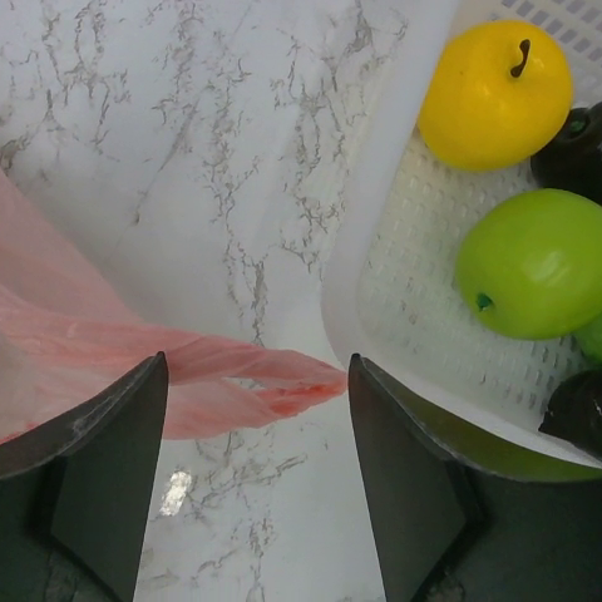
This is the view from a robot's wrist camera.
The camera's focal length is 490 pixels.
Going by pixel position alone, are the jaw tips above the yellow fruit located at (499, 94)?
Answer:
no
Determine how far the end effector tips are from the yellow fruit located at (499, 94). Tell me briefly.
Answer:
approx 20.6 centimetres
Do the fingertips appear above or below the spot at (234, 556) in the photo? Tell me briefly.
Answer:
The fingertips appear above the spot at (234, 556) in the photo.
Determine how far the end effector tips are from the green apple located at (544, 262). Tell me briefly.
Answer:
approx 16.8 centimetres
